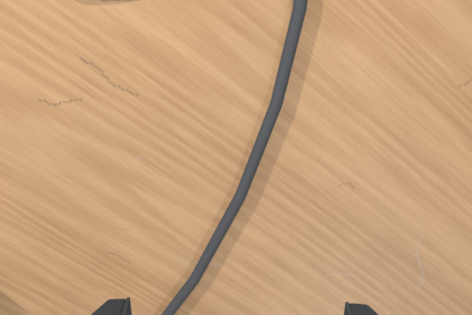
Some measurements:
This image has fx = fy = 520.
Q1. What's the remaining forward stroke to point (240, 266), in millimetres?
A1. 56

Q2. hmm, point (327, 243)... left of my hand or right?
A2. right

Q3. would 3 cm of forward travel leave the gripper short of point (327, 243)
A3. Yes.

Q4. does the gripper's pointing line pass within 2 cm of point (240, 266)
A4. No.

